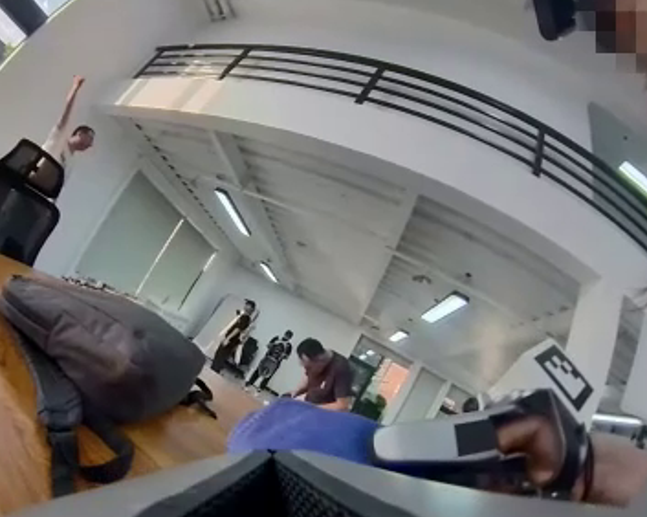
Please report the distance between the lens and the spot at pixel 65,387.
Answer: Roughly 0.26 meters.
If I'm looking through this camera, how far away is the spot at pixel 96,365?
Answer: 0.29 meters from the camera.
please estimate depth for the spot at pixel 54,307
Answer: Roughly 0.31 meters.
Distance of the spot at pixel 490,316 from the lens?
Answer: 3.74 meters from the camera.
